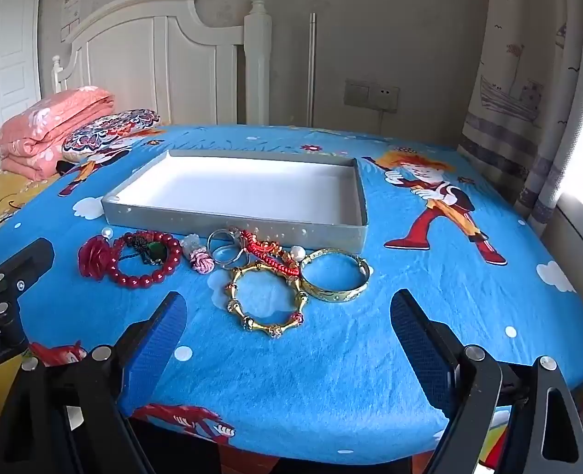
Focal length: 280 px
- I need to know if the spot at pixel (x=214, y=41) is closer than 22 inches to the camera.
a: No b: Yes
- a
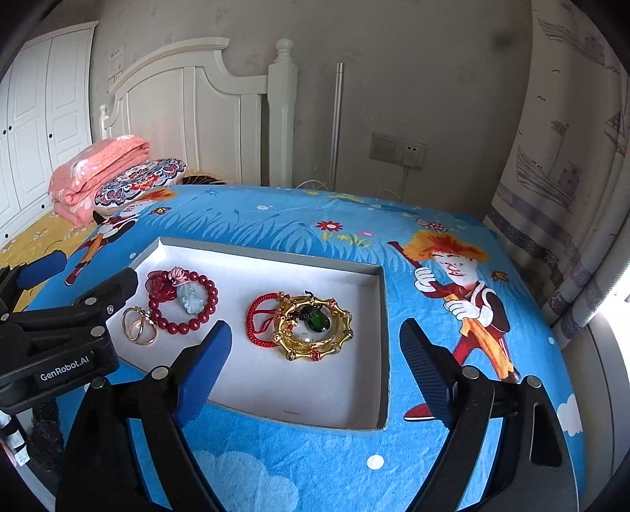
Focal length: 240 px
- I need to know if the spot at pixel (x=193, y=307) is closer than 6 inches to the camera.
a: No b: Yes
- a
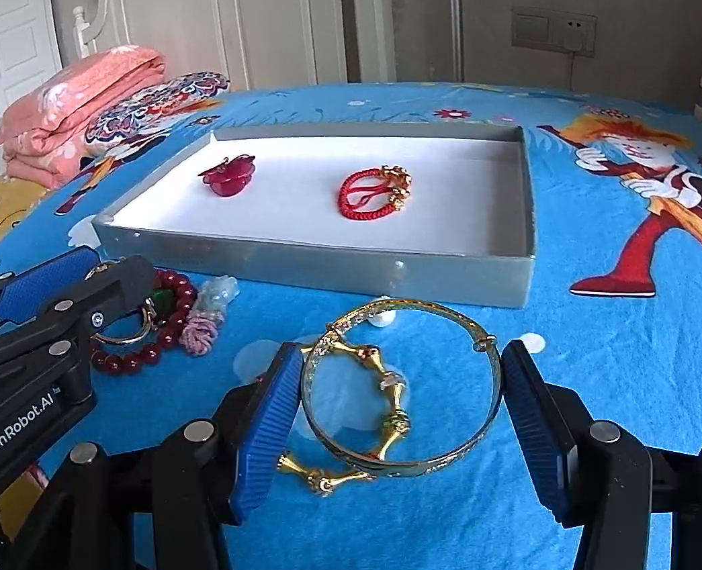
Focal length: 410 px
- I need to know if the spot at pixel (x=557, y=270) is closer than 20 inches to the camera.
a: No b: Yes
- b
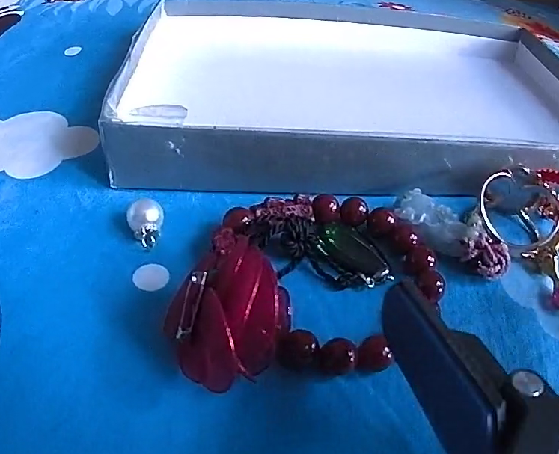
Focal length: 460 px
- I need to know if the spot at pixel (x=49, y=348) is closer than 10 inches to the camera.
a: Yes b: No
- a
